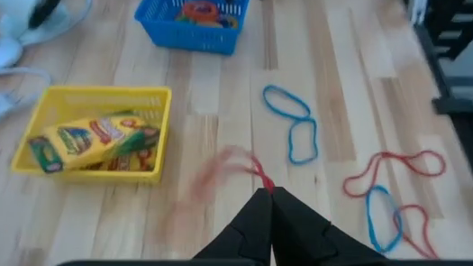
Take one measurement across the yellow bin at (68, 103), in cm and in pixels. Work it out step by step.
True size ≈ 15.6 cm
Edges: (25, 131), (167, 135)
Size in the image = √((167 - 25)² + (135 - 131)²) = 142 px
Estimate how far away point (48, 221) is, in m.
0.327
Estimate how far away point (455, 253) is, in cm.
31.6
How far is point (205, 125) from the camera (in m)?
0.390
